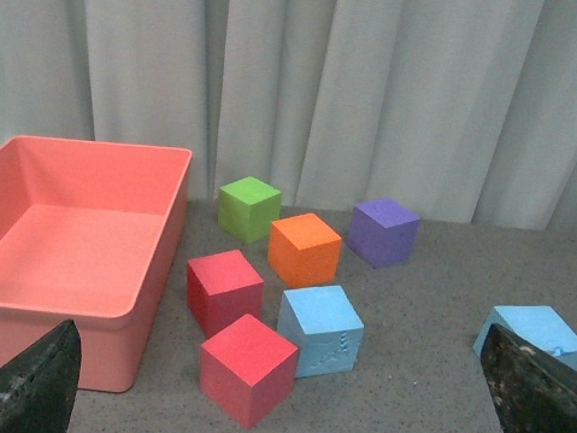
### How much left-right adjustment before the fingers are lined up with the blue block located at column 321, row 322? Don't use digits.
Right: seventy-one millimetres

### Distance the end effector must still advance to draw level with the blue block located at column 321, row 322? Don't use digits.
Two hundred sixty-four millimetres

